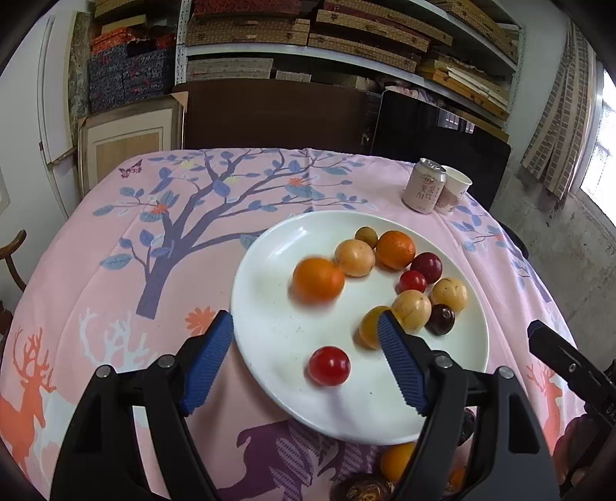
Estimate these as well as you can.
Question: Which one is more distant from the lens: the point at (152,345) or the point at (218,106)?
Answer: The point at (218,106), by depth.

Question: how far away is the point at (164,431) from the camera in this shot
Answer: 41mm, roughly.

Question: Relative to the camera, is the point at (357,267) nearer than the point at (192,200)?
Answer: yes

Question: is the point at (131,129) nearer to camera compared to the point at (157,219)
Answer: no

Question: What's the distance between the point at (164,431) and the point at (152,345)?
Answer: Around 160mm.

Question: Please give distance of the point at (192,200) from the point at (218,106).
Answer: It's about 796mm.

